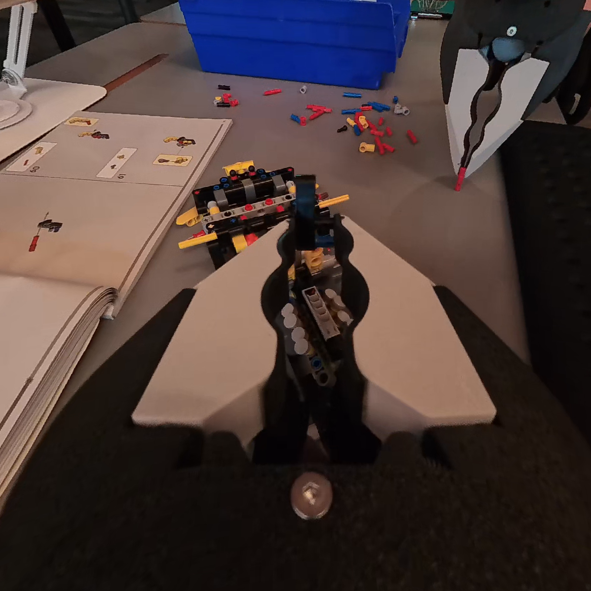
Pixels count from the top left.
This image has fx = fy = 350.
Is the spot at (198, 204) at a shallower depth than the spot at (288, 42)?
yes
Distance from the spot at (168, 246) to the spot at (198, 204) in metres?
That's roughly 0.041 m.
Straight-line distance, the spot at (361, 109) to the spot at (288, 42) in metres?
I get 0.137 m.
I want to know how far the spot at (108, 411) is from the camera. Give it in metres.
I'd estimate 0.070 m.
